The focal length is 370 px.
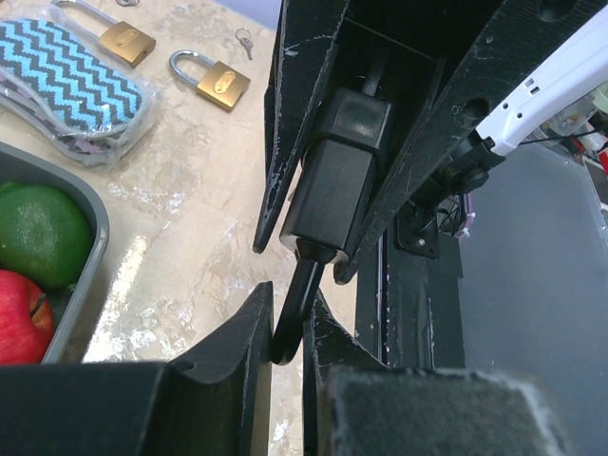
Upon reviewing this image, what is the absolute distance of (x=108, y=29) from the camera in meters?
0.441

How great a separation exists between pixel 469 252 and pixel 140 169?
1.492ft

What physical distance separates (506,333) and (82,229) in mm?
515

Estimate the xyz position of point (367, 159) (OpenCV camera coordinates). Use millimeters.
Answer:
(17, -22, 113)

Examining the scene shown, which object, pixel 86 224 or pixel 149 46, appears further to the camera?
pixel 149 46

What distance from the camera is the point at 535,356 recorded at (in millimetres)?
502

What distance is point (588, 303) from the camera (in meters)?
0.610

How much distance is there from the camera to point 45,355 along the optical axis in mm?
237

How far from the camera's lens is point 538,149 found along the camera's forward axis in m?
0.786

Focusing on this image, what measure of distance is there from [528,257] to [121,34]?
66.7 cm

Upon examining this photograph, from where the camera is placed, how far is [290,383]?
0.359 metres

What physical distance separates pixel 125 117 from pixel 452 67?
335 millimetres

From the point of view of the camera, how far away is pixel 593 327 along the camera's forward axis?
0.587m

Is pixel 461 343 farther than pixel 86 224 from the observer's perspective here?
Yes

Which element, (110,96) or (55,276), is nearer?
(55,276)

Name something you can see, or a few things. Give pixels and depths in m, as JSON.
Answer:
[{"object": "zigzag pouch", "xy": [66, 76], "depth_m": 0.342}]

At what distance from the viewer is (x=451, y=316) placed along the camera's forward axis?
47.4 centimetres

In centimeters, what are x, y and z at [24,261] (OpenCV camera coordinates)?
(-20.8, 2.2, 26.6)
